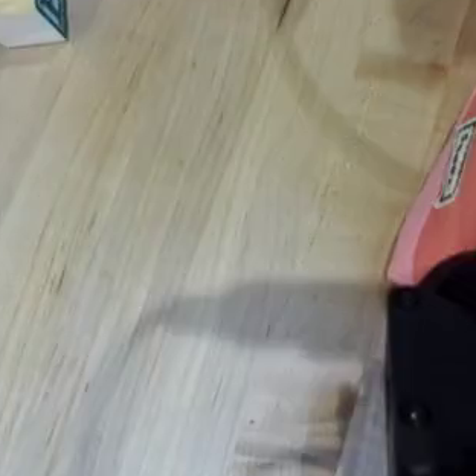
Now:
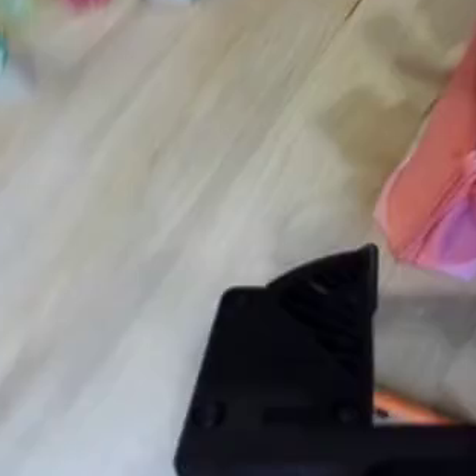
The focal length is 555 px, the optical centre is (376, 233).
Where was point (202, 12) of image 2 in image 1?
[80, 53]
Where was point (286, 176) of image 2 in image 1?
[253, 257]
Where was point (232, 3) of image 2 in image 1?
[117, 35]
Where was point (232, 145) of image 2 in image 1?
[167, 233]
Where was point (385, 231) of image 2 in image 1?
hidden
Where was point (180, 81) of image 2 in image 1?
[71, 160]
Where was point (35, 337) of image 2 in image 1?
out of view
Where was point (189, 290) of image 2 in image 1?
[158, 458]
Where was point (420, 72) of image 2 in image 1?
[397, 71]
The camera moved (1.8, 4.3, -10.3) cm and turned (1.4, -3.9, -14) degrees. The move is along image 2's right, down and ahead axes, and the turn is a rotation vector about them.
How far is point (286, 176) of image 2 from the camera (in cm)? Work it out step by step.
Match in image 1: (253, 257)
Lens distortion: small
Without the rotation = (253, 257) rotated by (-1.4, 3.9, 14) degrees = (288, 245)
Disparity in y = 245 - 176 = 69 px
Pixels from centre = 245 - 233 = 12 px
Depth = (focal length * move down - pixels from centre * move ahead) / disparity = (555 * 4.3 - 12 * (-10.3)) / 69 = (2386.5 - (-123.6)) / 69 = 2510.1 / 69 = 36.4 cm
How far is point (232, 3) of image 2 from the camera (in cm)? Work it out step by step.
Match in image 1: (117, 35)
Lens distortion: small
Without the rotation = (117, 35) rotated by (-1.4, 3.9, 14) degrees = (215, 5)
Disparity in x = 215 - 232 = -17 px
Pixels from centre = 215 - 376 = -161 px
Depth = (focal length * move right - pixels from centre * move ahead) / disparity = (555 * 1.8 - (-161) * (-10.3)) / (-17) = (999 - 1658.3) / (-17) = -659.3 / (-17) = 38.8 cm
